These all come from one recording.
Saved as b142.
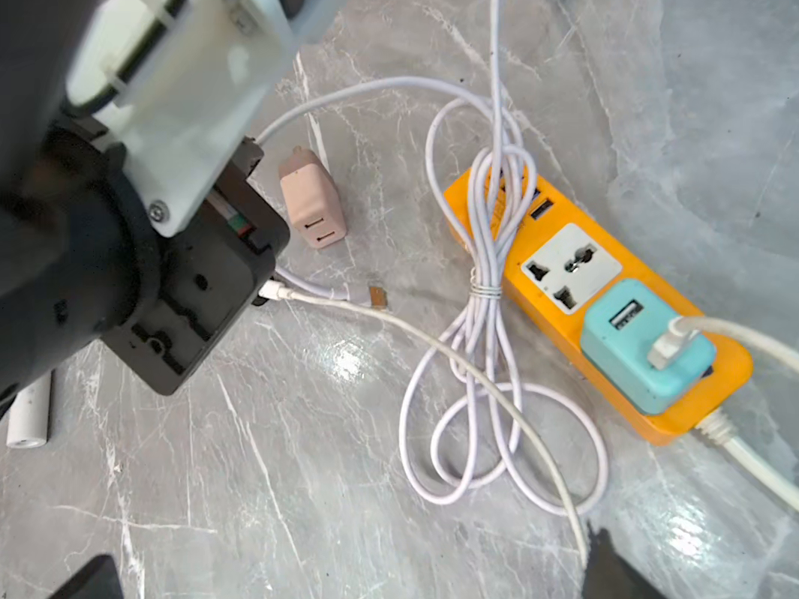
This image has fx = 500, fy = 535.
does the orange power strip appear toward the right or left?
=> Right
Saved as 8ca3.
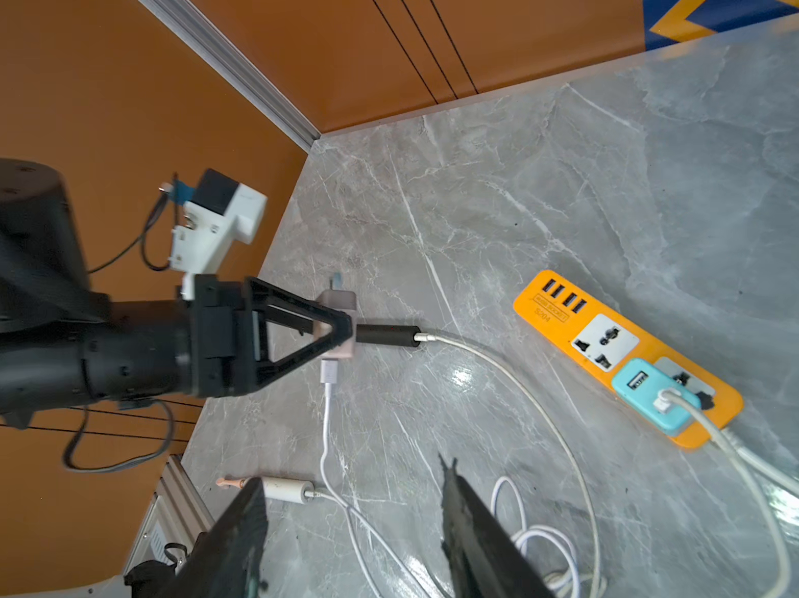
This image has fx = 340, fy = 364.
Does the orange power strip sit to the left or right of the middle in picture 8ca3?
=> Right
